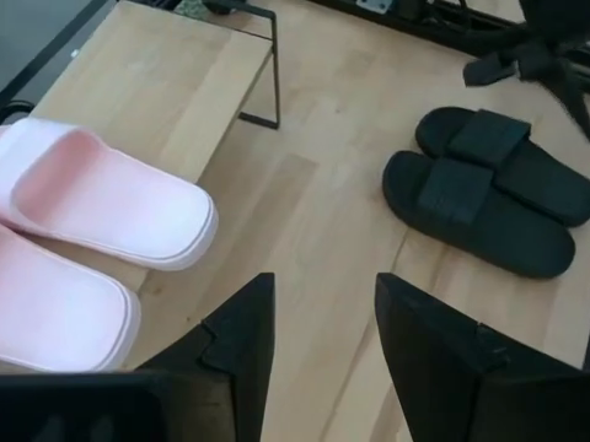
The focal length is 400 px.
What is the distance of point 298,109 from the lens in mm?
582

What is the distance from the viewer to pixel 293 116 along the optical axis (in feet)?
1.90

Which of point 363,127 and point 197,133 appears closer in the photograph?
point 197,133

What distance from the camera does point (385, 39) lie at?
638mm

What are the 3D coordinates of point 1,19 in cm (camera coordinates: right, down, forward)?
(-141.7, -97.8, 190.3)

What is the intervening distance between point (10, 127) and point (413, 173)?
42.6 centimetres

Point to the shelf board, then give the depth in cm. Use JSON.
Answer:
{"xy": [169, 74], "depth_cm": 41.8}

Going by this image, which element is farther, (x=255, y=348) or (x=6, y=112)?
(x=6, y=112)

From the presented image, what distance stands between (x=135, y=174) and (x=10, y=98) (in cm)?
183.3

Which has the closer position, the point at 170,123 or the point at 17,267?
the point at 17,267

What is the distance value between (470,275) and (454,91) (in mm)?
285

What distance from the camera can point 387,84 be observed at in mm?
601

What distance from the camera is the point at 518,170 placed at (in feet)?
1.62

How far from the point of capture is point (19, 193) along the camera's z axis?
0.952 ft

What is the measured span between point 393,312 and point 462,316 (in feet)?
0.06

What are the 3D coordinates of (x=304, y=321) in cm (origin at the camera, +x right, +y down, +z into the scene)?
(1.1, 11.6, 46.1)

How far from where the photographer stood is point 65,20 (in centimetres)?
190.6

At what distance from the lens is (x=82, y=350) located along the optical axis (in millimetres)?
274
